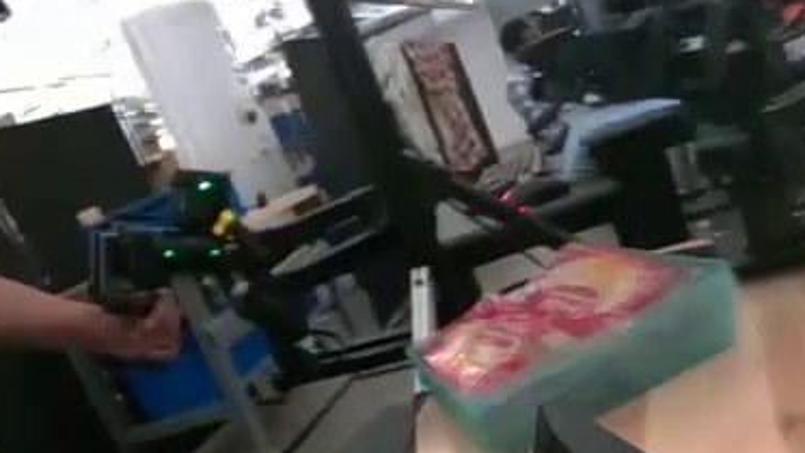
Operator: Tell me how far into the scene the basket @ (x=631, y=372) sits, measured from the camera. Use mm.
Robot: approx. 565 mm
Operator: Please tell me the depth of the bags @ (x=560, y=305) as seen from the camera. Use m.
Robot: approx. 0.621 m
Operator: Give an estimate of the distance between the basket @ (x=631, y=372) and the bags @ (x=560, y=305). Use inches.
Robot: approx. 3.6 in
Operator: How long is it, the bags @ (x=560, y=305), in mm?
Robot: approx. 257 mm
